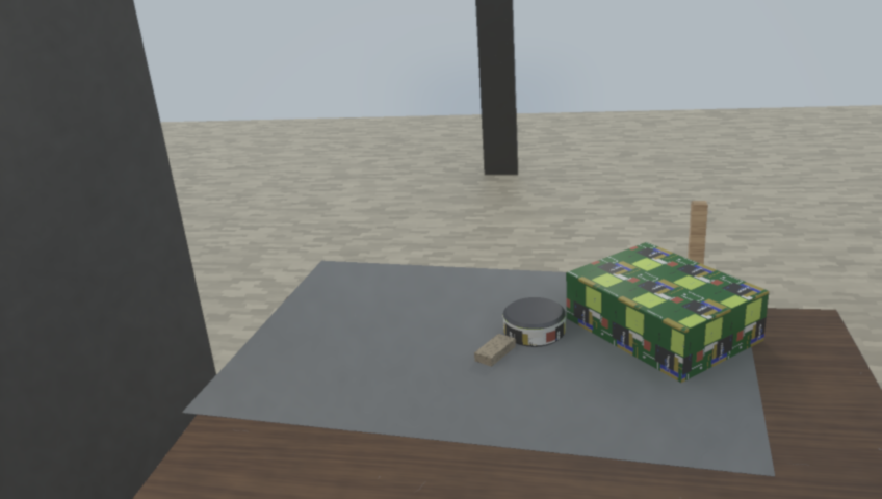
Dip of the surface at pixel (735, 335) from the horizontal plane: 90°
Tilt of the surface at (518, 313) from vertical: 90°
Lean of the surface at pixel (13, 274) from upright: 0°
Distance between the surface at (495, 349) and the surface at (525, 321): 2.3 inches
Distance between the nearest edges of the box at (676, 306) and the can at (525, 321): 0.6 inches
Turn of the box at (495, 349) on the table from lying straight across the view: 53°
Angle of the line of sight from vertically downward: 66°
